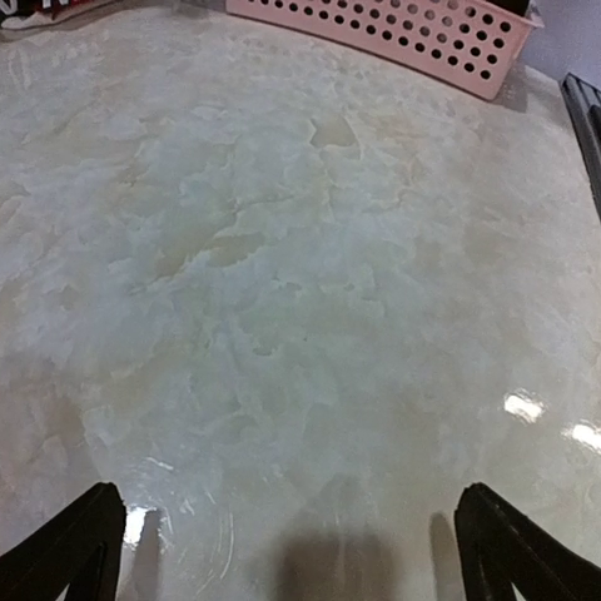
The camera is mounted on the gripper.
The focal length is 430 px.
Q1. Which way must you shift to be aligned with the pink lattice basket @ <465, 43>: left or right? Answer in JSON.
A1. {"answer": "right"}

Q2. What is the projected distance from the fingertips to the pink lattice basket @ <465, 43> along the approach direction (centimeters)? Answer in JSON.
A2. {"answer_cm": 27.8}

